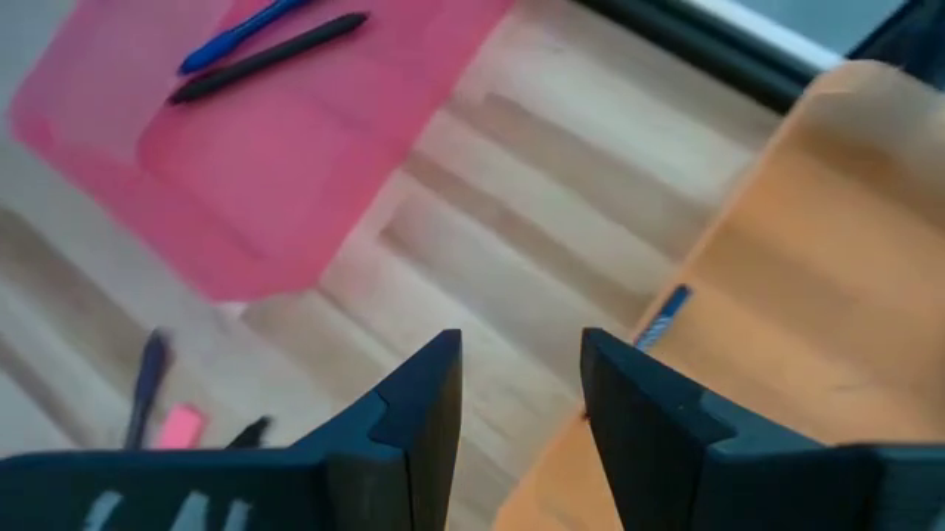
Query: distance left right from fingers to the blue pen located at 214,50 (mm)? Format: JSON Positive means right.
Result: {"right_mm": -185}
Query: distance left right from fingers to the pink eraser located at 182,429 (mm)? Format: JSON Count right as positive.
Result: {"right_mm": -194}
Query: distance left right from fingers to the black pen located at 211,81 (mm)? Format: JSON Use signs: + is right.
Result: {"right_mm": -186}
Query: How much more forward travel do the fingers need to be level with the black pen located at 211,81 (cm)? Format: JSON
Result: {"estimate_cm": 23.6}
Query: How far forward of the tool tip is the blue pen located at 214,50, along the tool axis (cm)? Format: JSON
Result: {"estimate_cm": 24.5}
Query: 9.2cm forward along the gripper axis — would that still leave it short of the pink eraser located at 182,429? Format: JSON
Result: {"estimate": true}
